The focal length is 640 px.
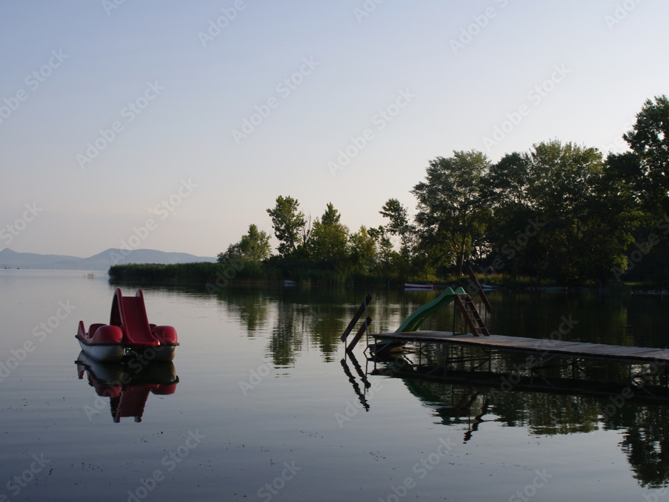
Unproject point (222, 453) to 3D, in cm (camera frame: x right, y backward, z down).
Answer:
(-195, -1103, 354)

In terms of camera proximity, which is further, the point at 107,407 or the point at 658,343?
the point at 658,343

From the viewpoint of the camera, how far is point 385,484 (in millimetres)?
9764

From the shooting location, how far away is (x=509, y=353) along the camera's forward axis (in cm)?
2477

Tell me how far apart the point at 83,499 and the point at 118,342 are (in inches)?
452

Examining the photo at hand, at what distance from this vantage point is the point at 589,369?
20.8 metres

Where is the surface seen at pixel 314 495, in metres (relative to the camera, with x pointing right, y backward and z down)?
(-0.29, -9.21, 3.55)

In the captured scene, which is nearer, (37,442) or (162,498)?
(162,498)

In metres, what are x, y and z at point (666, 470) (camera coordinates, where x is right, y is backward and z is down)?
(5.53, -10.74, 3.66)

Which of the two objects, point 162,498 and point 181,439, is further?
point 181,439

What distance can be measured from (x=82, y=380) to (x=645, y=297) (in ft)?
214

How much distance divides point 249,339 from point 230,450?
630 inches

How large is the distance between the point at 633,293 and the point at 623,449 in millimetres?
72504

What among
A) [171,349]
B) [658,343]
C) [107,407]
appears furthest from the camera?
[658,343]

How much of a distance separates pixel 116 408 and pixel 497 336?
1289 cm

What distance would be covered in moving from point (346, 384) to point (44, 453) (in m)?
8.95

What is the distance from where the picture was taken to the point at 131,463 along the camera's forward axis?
33.8 feet

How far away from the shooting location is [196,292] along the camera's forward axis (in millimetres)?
62529

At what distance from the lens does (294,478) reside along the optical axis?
986cm

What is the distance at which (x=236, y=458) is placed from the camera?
1080 cm

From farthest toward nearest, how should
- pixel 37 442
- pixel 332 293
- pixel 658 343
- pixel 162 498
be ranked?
pixel 332 293, pixel 658 343, pixel 37 442, pixel 162 498

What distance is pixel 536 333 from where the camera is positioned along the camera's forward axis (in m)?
30.0

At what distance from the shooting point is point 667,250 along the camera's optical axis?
73.9m
